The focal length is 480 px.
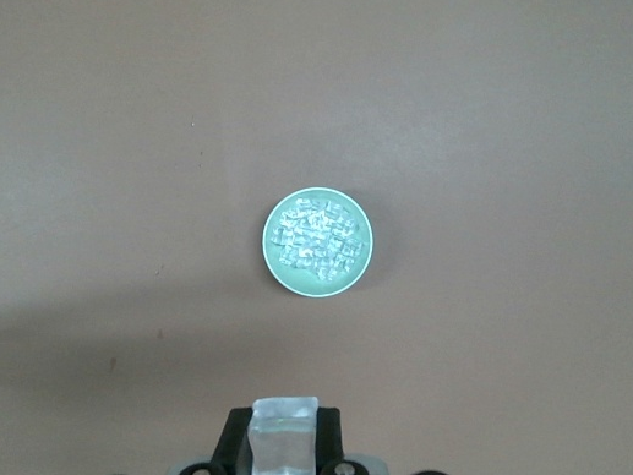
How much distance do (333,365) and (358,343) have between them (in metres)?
0.05

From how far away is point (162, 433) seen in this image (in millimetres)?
651

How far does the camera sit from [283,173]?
621 millimetres

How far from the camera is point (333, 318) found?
0.64 m

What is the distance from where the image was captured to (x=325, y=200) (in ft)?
1.96

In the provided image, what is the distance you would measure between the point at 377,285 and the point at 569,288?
26.0cm

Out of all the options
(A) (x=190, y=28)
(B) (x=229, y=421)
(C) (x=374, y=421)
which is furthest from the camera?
(C) (x=374, y=421)

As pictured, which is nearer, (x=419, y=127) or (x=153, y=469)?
(x=419, y=127)

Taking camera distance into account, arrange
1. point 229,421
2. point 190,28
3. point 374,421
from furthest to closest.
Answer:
point 374,421 > point 190,28 > point 229,421

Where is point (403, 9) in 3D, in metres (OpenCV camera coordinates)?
(0.109, -0.285, 0.604)

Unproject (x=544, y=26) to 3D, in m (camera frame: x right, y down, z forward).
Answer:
(0.286, -0.265, 0.605)

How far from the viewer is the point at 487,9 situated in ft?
1.98

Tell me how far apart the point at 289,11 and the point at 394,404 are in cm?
53.6

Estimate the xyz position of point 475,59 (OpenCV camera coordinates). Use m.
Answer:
(0.201, -0.225, 0.609)

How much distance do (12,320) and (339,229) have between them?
0.46 m

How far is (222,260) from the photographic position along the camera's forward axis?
0.63 m

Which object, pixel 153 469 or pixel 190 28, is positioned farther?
pixel 153 469

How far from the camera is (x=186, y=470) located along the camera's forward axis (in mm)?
114

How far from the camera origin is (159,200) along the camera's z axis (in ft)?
2.04

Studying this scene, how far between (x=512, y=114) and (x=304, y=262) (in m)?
0.33

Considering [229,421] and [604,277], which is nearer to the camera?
[229,421]

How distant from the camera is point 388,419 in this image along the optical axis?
2.132 ft

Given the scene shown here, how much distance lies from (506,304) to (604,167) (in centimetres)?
21.8
